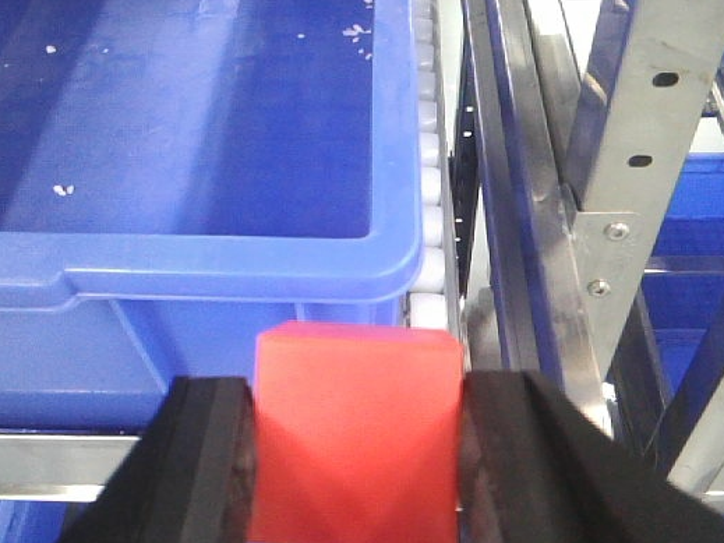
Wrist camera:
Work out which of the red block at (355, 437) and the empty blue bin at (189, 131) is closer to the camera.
the red block
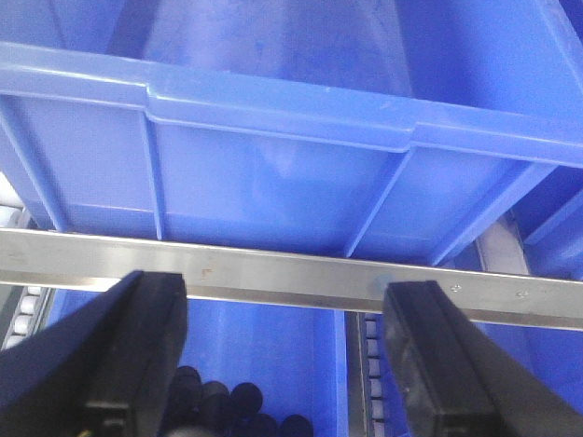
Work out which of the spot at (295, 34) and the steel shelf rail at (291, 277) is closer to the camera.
the steel shelf rail at (291, 277)
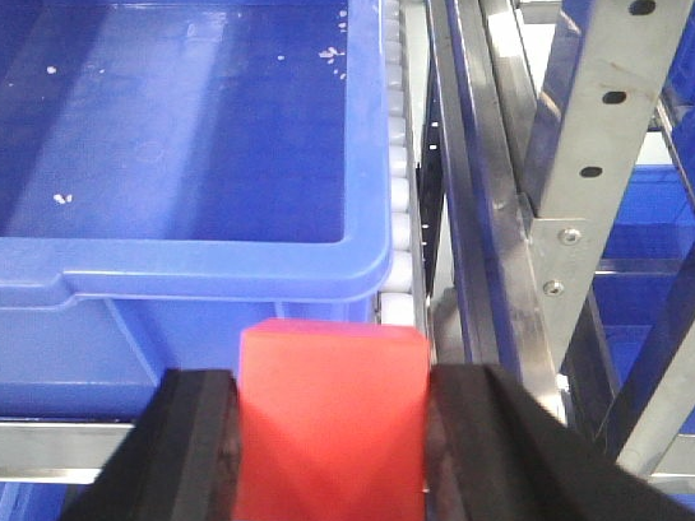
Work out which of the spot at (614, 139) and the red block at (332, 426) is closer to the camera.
the red block at (332, 426)
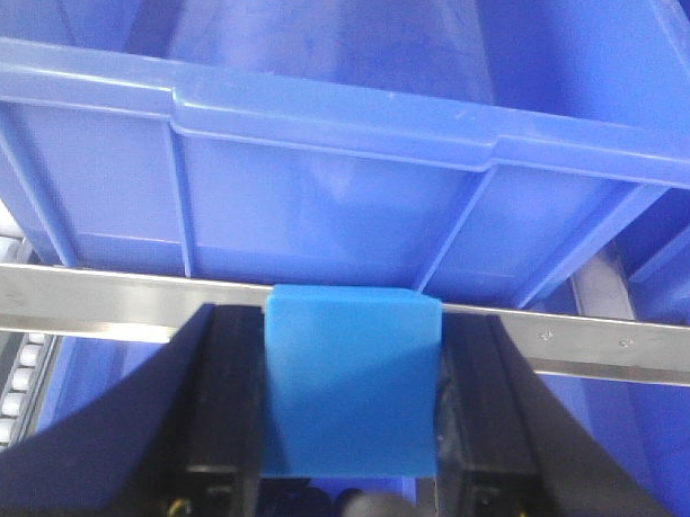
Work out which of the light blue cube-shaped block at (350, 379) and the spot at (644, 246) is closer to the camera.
the light blue cube-shaped block at (350, 379)
